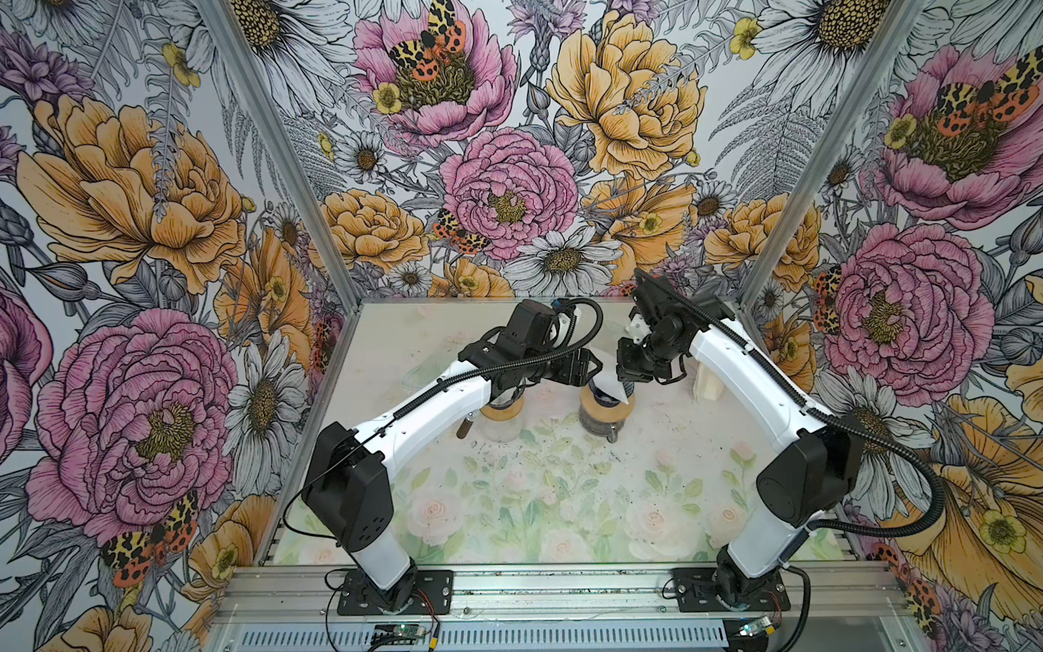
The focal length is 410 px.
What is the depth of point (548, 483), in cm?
88.6
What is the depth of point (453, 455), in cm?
93.2
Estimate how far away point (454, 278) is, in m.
1.227
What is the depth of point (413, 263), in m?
1.178
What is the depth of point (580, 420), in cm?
97.0
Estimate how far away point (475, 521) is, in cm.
83.7
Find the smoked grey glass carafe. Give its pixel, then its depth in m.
(597, 427), 0.940 m
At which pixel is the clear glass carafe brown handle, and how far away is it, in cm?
(498, 431), 96.0 cm
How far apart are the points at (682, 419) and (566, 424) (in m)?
0.278
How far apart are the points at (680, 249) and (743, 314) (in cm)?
31.4
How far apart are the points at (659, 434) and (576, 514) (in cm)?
27.5
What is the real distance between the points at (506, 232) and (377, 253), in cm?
36.7
